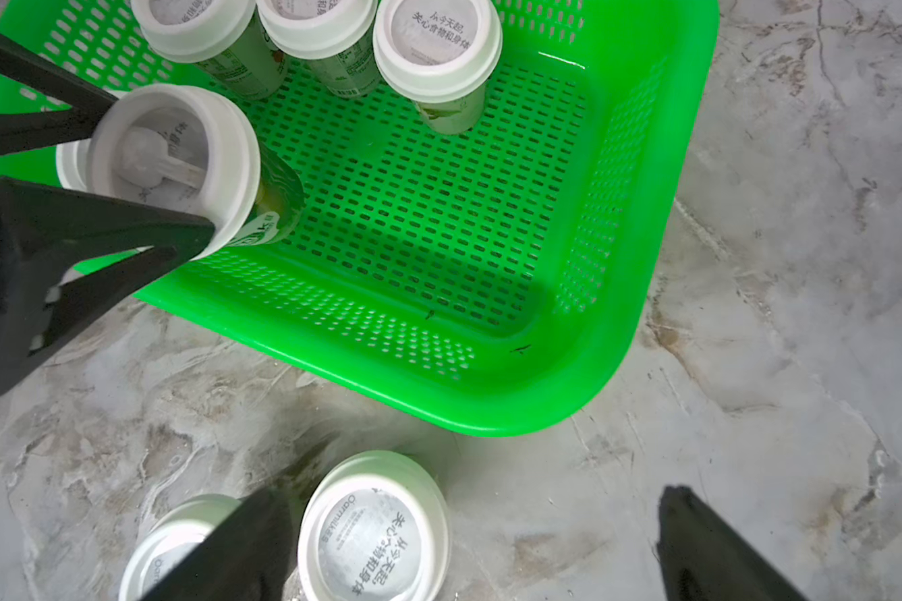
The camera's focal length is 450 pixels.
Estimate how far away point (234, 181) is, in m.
0.180
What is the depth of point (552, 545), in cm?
26.9
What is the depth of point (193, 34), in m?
0.261
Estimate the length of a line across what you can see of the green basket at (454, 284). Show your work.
True size ≈ 36.9 cm
Opposite edges: (4, 14), (671, 198)
Size in pixels = √((671 - 4)² + (198 - 14)²) = 692 px
